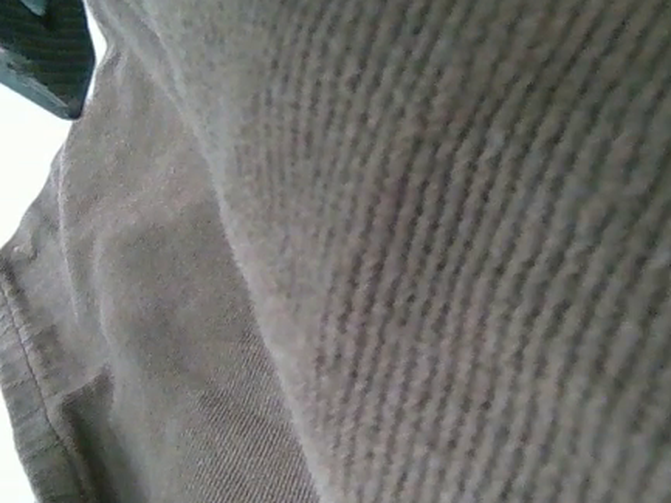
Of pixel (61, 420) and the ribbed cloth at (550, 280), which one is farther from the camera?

pixel (61, 420)

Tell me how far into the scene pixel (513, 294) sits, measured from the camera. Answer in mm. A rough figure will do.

63 millimetres

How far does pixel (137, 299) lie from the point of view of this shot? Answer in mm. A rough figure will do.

244 millimetres

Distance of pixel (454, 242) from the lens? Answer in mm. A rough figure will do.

68 millimetres

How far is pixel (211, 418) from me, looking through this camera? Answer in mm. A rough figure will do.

202 millimetres

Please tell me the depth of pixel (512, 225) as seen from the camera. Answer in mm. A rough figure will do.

64 millimetres

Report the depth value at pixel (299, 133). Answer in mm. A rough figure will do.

79 millimetres

